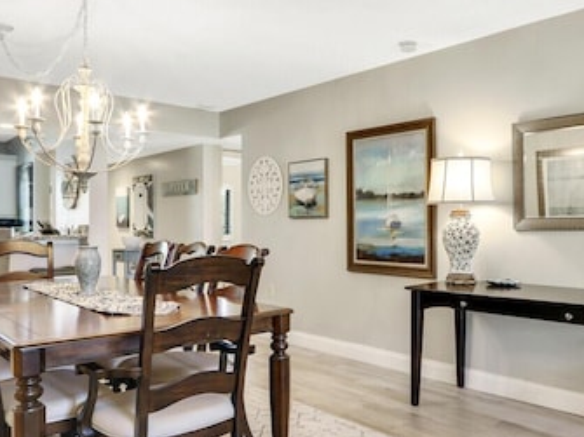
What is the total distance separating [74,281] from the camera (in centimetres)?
358

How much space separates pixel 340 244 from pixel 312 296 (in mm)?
576

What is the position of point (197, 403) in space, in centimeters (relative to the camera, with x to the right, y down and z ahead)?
(-33, 67, 208)

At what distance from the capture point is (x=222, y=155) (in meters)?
7.31

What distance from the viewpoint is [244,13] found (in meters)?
3.25

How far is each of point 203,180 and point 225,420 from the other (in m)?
5.31

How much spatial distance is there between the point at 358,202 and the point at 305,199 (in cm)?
67

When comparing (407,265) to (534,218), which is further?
(407,265)

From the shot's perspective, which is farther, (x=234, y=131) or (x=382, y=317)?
(x=234, y=131)

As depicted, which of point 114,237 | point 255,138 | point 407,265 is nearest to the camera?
point 407,265

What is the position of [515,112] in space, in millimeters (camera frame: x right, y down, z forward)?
(1436, -684, 3376)

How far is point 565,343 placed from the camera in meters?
3.08

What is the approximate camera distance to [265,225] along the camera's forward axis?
5.51 metres

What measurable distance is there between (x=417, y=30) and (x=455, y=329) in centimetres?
200

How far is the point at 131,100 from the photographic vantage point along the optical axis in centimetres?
560

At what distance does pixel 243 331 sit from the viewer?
207 centimetres

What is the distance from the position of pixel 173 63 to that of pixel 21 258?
1.75 metres

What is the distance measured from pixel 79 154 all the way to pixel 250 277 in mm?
1537

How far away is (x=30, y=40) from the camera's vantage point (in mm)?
3862

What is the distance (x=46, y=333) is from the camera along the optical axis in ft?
6.51

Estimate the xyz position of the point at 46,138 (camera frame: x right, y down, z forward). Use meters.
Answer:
(-2.66, -0.89, 6.44)

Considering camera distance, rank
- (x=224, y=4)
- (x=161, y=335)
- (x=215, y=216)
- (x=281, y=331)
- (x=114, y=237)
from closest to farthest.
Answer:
(x=161, y=335), (x=281, y=331), (x=224, y=4), (x=215, y=216), (x=114, y=237)

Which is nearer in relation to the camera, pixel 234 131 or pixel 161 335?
pixel 161 335
